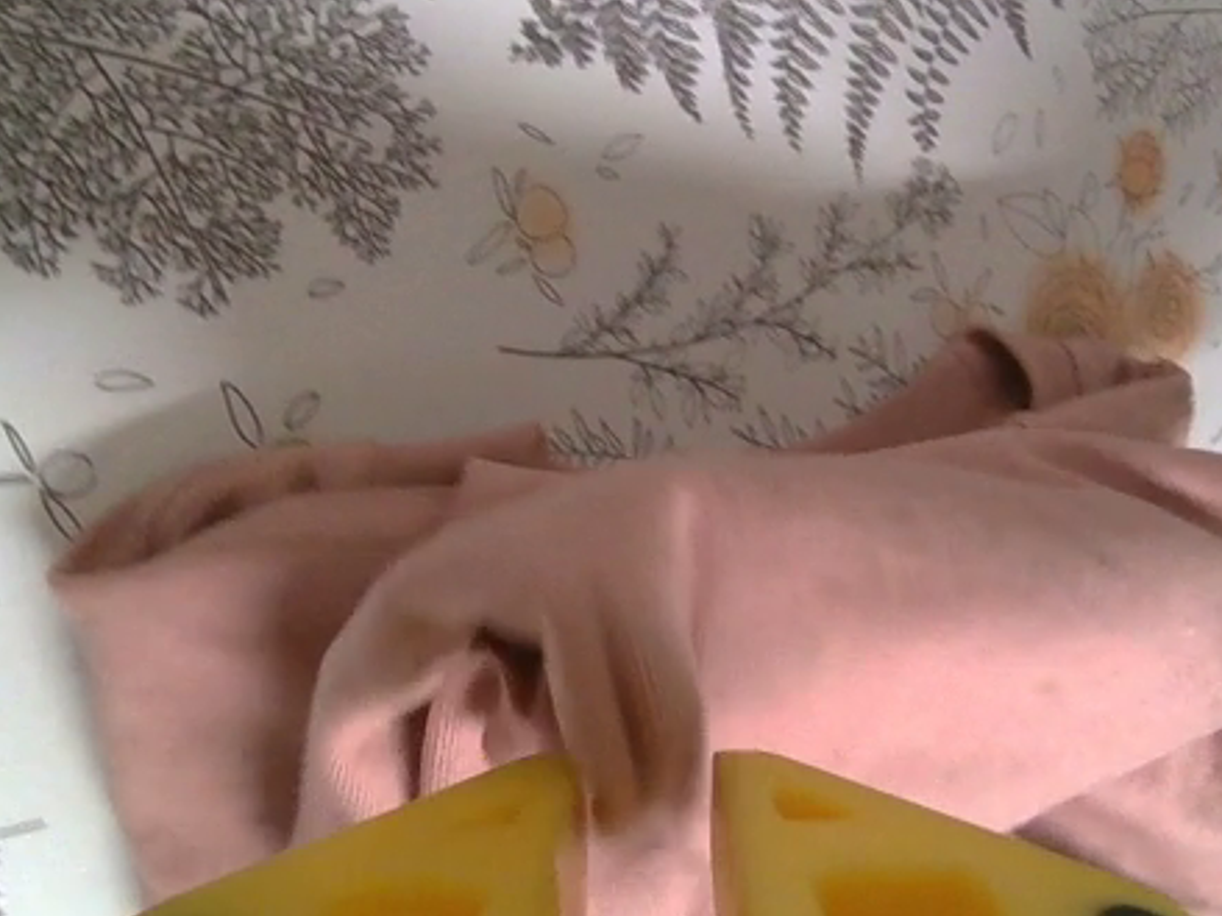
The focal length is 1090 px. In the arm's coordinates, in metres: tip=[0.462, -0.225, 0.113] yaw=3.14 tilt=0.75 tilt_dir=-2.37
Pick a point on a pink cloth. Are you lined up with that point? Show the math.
Pink cloth: pixel (995, 605)
Going straight down, the gripper lands at: (650, 801)
Gap right in the image ≈ 0.069 m
Gap up in the image ≈ 0.008 m
Image right, in the arm's axes = (cos(yaw), sin(yaw)) = (cos(3.14), sin(3.14)) = (-1.000, 0.002)
Image up, in the arm's axes = (-sin(yaw), cos(yaw)) = (-0.002, -1.000)
Move = gap right × image right + gap up × image up = 0.069 × (-1.000, 0.002) + 0.008 × (-0.002, -1.000) = (-0.069, -0.008) m
New position = tip + move = (0.462, -0.225) + (-0.069, -0.008) = (0.393, -0.233) m
Distance to move = √((-0.069)² + (-0.008)²) = 0.069 m
Lined up (within 0.02 m)? 0.069 ≥ 0.02, so no
